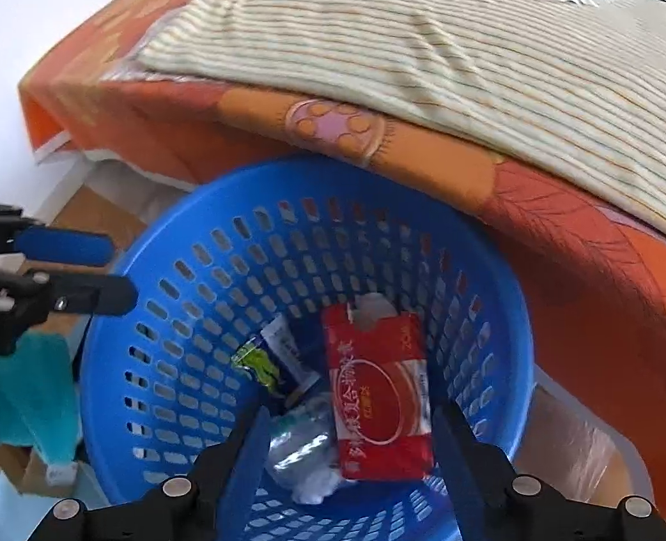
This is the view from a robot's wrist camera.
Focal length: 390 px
**need distance the spot at (62, 477) to the flat red pouch near (383, 396)
Answer in mm. Answer in JSON.**
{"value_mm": 488}

**What distance separates the spot at (390, 381) from the camera in mm? Answer in JSON.**
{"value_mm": 304}

**Can you tell me which is farther away, the spot at (627, 322) or the flat red pouch near (383, 396)? Answer in JSON.**
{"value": "flat red pouch near (383, 396)"}

**am i right that the spot at (439, 258) is further from camera than the spot at (213, 501)
Answer in JSON.**
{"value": true}

**Any idea how far the spot at (578, 452) is from the spot at (213, 501) in mm? Answer in JSON.**
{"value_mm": 394}

**Compare the spot at (578, 452) with the spot at (169, 82): which one is closer to the camera? Answer in JSON.**
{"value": "spot at (169, 82)"}

**How far from the camera would you say the spot at (62, 477) is in mm? Answer in JSON.**
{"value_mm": 411}

